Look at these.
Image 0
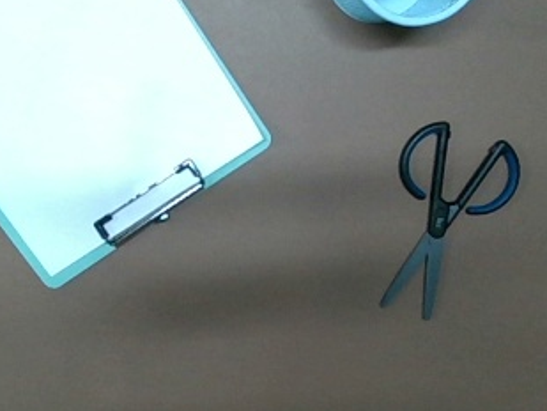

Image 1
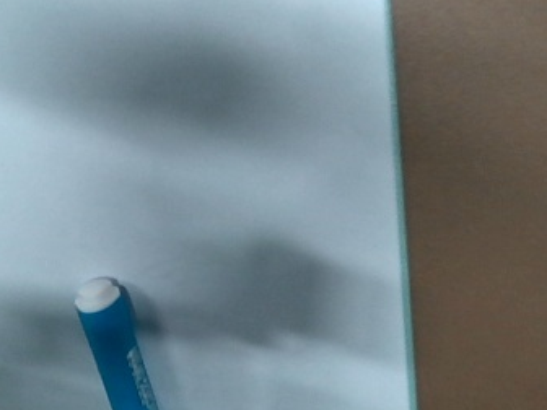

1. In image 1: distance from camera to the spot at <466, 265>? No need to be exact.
About 22 cm
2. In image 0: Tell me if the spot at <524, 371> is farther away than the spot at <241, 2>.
Yes
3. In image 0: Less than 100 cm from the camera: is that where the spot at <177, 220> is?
Yes
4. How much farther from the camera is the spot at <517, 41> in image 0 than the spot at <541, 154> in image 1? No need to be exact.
34 cm
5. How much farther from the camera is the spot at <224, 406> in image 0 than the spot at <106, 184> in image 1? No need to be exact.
39 cm
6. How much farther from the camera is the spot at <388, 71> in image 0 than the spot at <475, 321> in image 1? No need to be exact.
32 cm
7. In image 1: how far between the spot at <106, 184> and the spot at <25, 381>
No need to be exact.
About 8 cm
